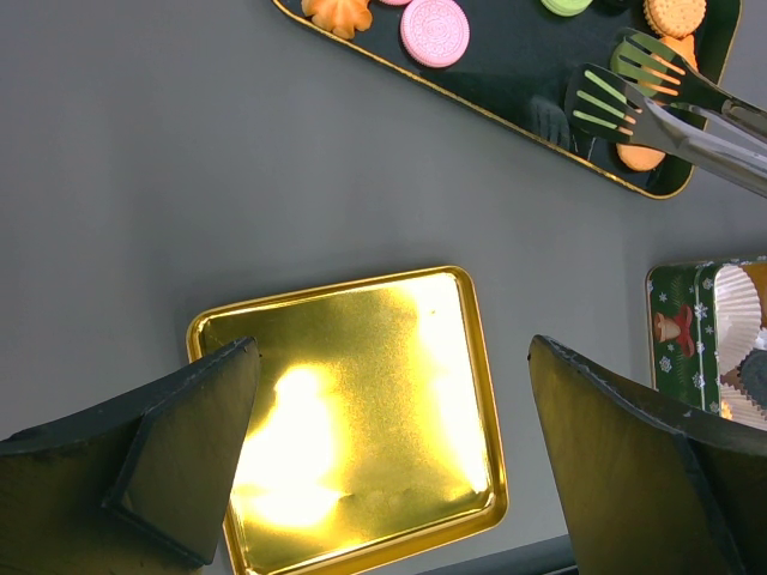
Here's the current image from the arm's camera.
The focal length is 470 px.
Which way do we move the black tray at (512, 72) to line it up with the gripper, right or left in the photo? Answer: left
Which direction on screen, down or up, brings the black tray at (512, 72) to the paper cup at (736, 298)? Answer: down
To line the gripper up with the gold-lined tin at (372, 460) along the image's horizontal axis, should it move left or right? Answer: left
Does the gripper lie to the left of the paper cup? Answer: yes
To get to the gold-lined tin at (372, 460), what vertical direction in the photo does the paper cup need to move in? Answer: down
